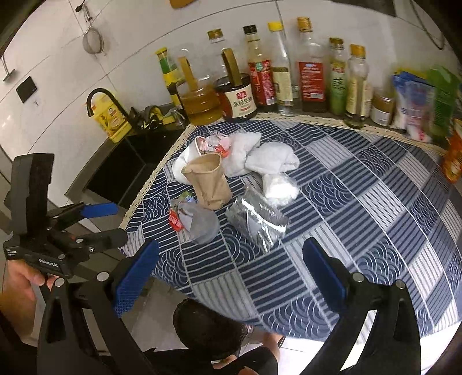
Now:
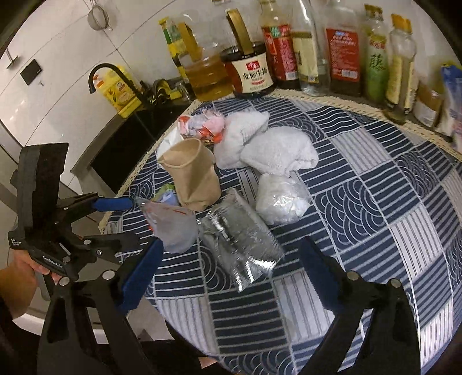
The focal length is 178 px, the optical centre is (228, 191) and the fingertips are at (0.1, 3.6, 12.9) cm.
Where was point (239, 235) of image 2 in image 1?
[261, 213]
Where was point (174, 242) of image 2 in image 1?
[204, 233]
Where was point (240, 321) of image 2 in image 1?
[268, 281]
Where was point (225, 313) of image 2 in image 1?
[254, 279]
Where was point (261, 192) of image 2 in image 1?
[266, 186]
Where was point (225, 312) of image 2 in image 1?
[254, 278]
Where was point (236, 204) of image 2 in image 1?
[254, 194]
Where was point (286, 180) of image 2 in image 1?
[281, 176]
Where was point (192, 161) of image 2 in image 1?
[217, 168]
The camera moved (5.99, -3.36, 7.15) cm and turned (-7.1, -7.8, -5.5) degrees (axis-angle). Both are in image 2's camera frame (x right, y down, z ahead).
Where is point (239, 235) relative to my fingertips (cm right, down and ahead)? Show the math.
In image 1: (261, 213)
Lens distortion: small
With the camera's turn undone = (261, 213) rotated by (7.1, 7.8, 5.5) degrees = (285, 196)
Shift in x = 285 - 239 = 46 px
Pixels from centre = 285 - 228 = 57 px
Depth = (focal length · move right - pixels from centre · move ahead) / shift = (178 · 5.99 - 57 · 7.15) / 46 = (1066.22 - 407.55) / 46 = 658.67 / 46 = 14.3 cm
Right of the camera = (x - centre x) · depth / focal length = (239 - 228) · 14.3 / 178 = 0.9 cm
Down from the camera = (y - centre y) · depth / focal length = (235 - 191) · 14.3 / 178 = 3.5 cm
Offset = (right, down, depth) - fingertips = (0.9, 3.5, 14.3) - (0.1, 3.6, 12.9) = (0.8, -0.1, 1.4) cm
If I closed now, would that point be between the fingertips? maybe
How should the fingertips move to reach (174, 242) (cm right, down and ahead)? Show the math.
In image 1: (204, 233)
Lens distortion: small
With the camera's turn undone = (204, 233) rotated by (7.1, 7.8, 5.5) degrees = (226, 209)
Shift in x = 226 - 174 = 52 px
Pixels from centre = 226 - 228 = -2 px
Depth = (focal length · move right - pixels from centre · move ahead) / shift = (178 · 5.99 - (-2) · 7.15) / 52 = (1066.22 - (-14.3)) / 52 = 1080.52 / 52 = 20.8 cm
Right of the camera ≈ -6.8 cm
Down from the camera ≈ 6.4 cm
Offset = (right, down, depth) - fingertips = (-6.8, 6.4, 20.8) - (0.1, 3.6, 12.9) = (-6.9, 2.8, 7.9) cm
If I closed now, would that point be between the fingertips? no
